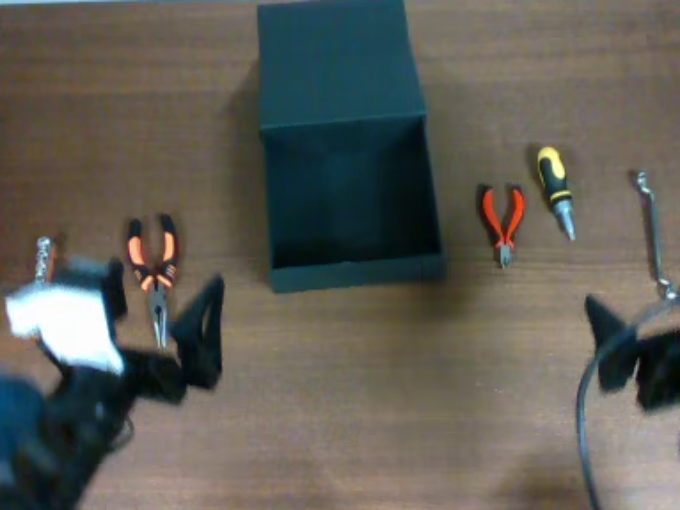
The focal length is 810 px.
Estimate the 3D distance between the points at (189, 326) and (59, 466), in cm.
12.5
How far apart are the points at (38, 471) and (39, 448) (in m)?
0.019
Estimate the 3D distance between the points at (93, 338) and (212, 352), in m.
0.088
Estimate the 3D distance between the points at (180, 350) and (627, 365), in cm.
33.5
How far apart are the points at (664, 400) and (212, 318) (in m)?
0.356
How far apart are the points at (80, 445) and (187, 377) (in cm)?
9.4
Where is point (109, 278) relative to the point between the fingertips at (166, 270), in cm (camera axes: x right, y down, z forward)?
-5.0, 0.6, 1.1
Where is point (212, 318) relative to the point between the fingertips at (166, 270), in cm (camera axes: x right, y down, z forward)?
4.3, 3.6, -3.0
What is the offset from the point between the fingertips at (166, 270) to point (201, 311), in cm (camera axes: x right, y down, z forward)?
4.1, 2.8, -5.8
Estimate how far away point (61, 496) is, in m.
0.534
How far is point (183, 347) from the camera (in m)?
0.590
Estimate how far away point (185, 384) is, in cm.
61.8
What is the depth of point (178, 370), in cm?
61.3
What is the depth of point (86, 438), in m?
0.555
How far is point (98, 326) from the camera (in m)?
0.594
